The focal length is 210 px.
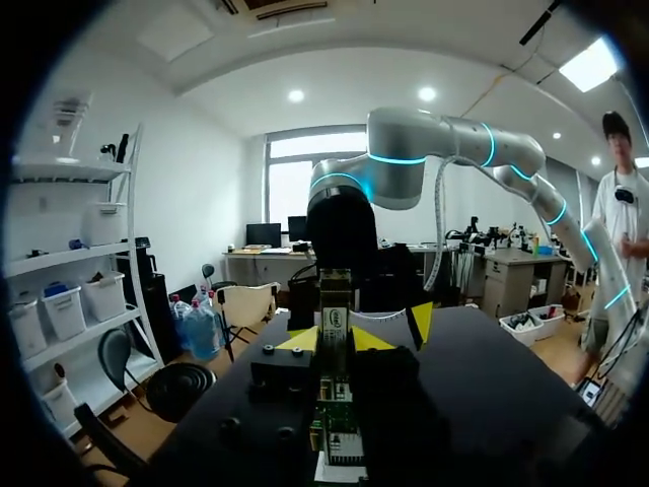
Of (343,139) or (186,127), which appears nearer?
(186,127)

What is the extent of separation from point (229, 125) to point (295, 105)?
1.09 meters

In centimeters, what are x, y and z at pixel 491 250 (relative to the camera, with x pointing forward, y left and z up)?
(172.9, -158.5, -1.9)

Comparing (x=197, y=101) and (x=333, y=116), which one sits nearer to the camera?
(x=197, y=101)

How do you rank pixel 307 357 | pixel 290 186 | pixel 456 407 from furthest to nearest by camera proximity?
pixel 290 186 > pixel 456 407 > pixel 307 357

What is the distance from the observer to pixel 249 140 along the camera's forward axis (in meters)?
3.14

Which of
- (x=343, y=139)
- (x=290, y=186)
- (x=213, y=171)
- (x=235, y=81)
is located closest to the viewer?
(x=235, y=81)

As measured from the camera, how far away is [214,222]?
8.096ft

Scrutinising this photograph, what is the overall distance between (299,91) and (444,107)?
70.42 inches

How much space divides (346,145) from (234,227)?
82.07 inches

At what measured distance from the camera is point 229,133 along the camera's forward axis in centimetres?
256.3

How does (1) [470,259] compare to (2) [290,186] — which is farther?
(2) [290,186]

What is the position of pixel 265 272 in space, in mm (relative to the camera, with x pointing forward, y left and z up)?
(3097, 1042, -365)

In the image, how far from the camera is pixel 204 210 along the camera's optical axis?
226.8cm

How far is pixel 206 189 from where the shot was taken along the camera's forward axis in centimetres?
227.0

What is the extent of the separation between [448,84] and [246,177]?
10.483ft

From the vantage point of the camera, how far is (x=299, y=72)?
1551 mm

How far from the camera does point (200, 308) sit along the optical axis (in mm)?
1435

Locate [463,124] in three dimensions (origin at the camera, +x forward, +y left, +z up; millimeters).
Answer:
(285, -235, 224)

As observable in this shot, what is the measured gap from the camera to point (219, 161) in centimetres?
246.0

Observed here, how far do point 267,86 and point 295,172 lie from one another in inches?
61.30

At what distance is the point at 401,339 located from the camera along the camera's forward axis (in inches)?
18.90

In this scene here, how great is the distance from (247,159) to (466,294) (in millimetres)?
3816
